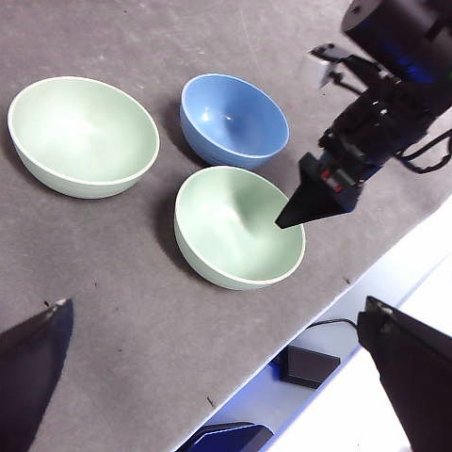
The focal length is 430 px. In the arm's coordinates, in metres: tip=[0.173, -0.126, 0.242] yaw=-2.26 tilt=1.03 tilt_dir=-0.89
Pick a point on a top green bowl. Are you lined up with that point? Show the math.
Top green bowl: pixel (87, 140)
Going straight down, the gripper lands at: (112, 449)
Offset right in the picture ~ -0.072 m
Offset up in the picture ~ 0.285 m
Picture right, in the arm's axes = (cos(yaw), sin(yaw)) = (cos(-2.26), sin(-2.26)) = (-0.636, -0.772)
Picture up, in the arm's axes = (-sin(yaw), cos(yaw)) = (0.772, -0.636)
Move = offset right * picture right + offset up * picture up = -0.072 * (-0.636, -0.772) + 0.285 * (0.772, -0.636) = (0.266, -0.126) m
Goal = tip + move = (0.173, -0.126) + (0.266, -0.126) = (0.439, -0.252) m
Length of the move = sqrt(0.266**2 + (-0.126)**2) = 0.294 m
Lined up (within 0.02 m)? 0.294 >= 0.02, so no
